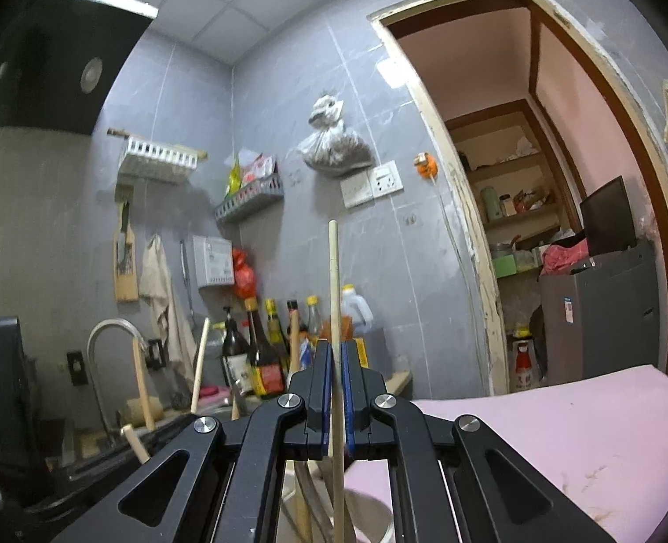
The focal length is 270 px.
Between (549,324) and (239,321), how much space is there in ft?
4.44

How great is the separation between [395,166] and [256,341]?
0.58m

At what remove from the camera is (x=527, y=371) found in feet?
3.78

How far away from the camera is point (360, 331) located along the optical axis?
2.040ft

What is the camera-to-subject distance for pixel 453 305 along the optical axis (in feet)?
1.97

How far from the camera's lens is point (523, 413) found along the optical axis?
26.2cm

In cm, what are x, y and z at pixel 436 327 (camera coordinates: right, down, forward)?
(25.1, 13.4, 61.7)

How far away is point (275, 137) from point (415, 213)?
60.1 centimetres

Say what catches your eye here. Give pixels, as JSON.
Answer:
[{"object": "white cup", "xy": [379, 526]}]

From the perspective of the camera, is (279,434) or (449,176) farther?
(449,176)

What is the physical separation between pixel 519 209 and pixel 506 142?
0.54m

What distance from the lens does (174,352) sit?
590 millimetres

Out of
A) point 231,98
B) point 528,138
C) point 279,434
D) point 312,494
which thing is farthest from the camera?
point 528,138

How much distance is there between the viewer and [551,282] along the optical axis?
92.3 centimetres

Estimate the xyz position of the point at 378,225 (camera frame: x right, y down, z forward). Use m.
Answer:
(0.116, -0.120, 0.697)

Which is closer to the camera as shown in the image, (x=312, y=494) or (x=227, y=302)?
(x=312, y=494)

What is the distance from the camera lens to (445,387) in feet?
1.96

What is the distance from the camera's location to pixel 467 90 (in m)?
1.55
